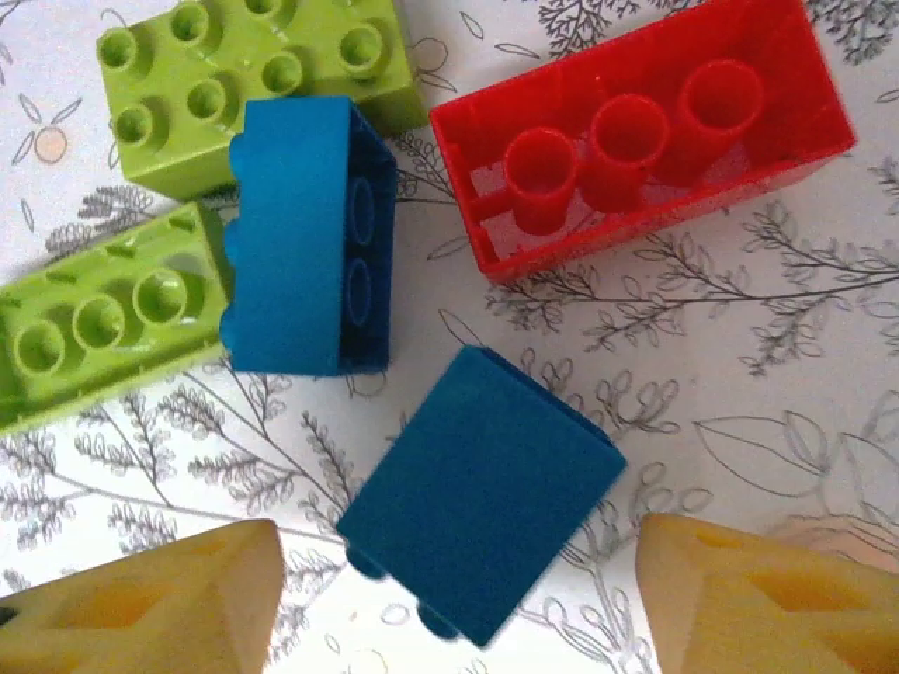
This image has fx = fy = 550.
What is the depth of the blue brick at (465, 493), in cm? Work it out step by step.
Physical size ~ 3.1 cm
Edge pixels: (394, 441), (554, 558)
Size in pixels = sqrt((554 - 394)**2 + (558 - 441)**2) = 198 px
Depth = focal length * physical size / size in pixels = 550 * 3.1 / 198 = 8.6 cm
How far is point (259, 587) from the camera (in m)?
0.084
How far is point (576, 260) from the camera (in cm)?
11.6
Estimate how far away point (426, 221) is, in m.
0.121
